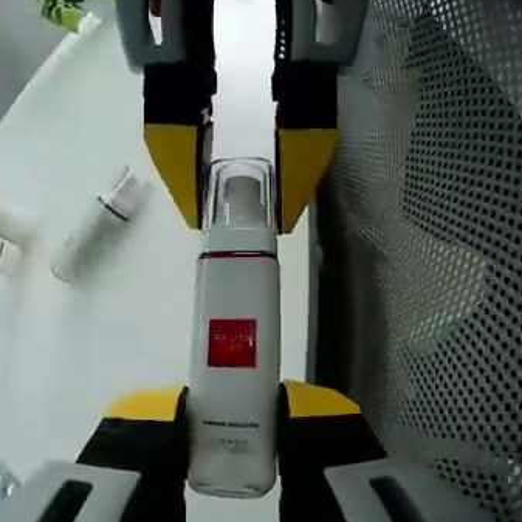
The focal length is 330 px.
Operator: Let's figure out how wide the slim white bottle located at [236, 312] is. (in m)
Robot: approximately 0.027 meters
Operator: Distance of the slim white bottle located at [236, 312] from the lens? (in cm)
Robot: approximately 10.2 centimeters
